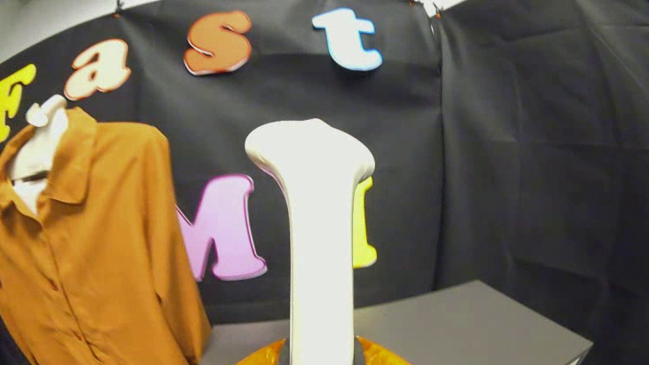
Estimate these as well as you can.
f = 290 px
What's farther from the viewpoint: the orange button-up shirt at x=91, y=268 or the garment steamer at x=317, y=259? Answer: Measured from the camera, the farther of the orange button-up shirt at x=91, y=268 and the garment steamer at x=317, y=259 is the orange button-up shirt.
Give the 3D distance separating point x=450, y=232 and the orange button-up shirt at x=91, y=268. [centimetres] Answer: The distance of point x=450, y=232 from the orange button-up shirt at x=91, y=268 is about 93.8 cm.
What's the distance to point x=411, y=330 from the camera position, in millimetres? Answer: Measured from the camera, point x=411, y=330 is 367 mm away.
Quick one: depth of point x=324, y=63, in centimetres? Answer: The camera sees point x=324, y=63 at a depth of 78.5 cm.
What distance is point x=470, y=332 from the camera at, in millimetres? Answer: The depth of point x=470, y=332 is 332 mm.
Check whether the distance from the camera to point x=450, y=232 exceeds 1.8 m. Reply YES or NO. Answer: NO
